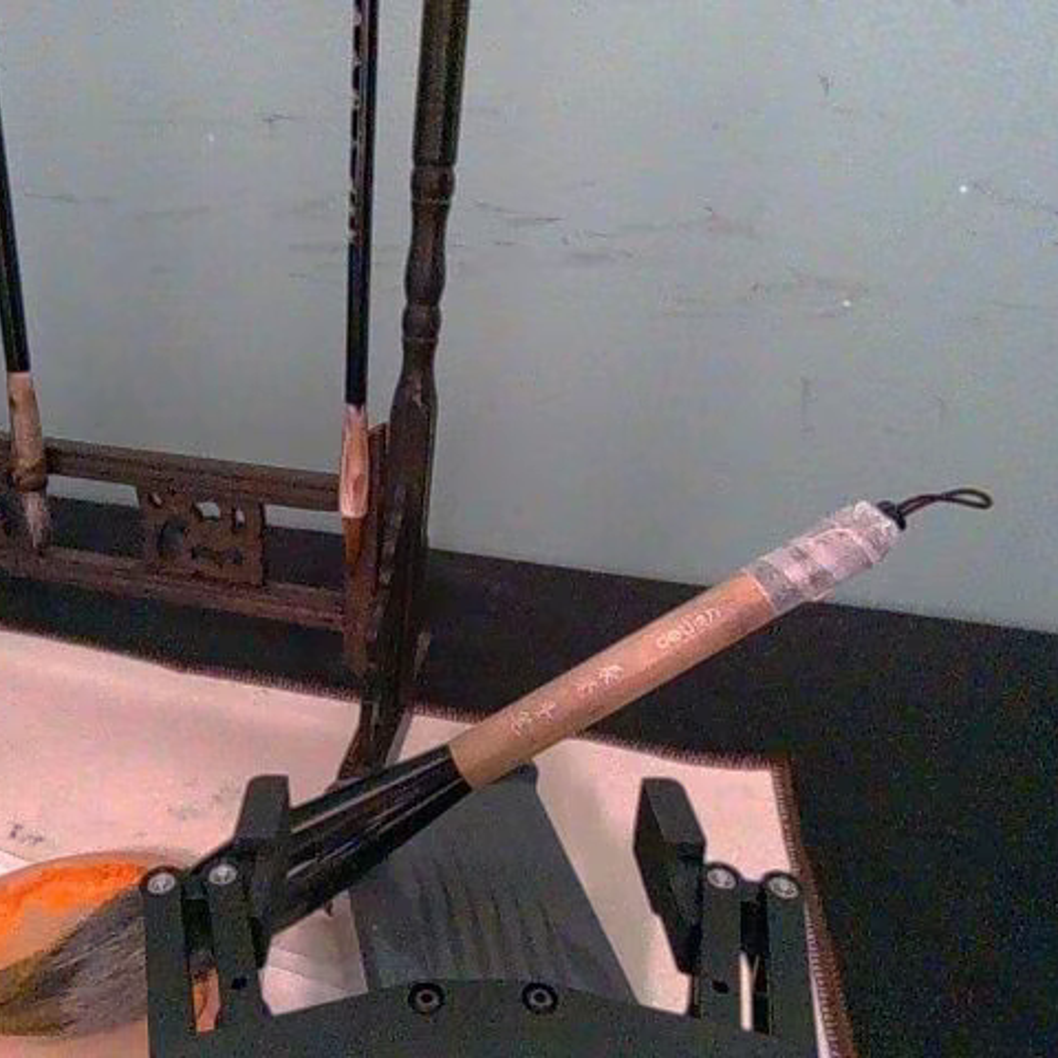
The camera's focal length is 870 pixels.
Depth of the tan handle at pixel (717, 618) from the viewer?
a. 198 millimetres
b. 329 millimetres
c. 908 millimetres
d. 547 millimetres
a.
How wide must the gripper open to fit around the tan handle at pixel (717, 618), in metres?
0.013 metres
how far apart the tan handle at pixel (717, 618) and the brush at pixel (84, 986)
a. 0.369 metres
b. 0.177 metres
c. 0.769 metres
b.
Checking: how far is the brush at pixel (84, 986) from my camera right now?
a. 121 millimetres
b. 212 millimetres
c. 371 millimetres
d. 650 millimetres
b.
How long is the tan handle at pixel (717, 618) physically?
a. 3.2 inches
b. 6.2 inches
a.
